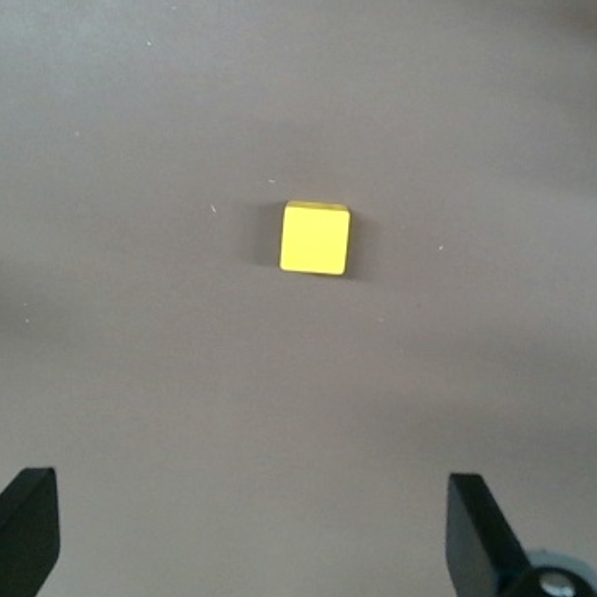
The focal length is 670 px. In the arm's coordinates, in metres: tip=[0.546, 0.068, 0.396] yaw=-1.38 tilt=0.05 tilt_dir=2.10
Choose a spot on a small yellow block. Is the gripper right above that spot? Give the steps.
Small yellow block: pixel (316, 227)
Spot straight below the gripper: (308, 263)
Offset right in the picture: about 0.006 m
Offset up in the picture: about 0.028 m
Picture right, in the arm's axes = (cos(yaw), sin(yaw)) = (cos(-1.38), sin(-1.38)) = (0.190, -0.982)
Picture up, in the arm's axes = (-sin(yaw), cos(yaw)) = (0.982, 0.190)
Move = offset right * picture right + offset up * picture up = 0.006 * (0.190, -0.982) + 0.028 * (0.982, 0.190) = (0.029, -0.001) m
New position = tip + move = (0.546, 0.068) + (0.029, -0.001) = (0.575, 0.067) m
Length of the move = sqrt(0.029^2 + (-0.001)^2) = 0.029 m
Lined up (within 0.02 m)? 0.029 >= 0.02, so no
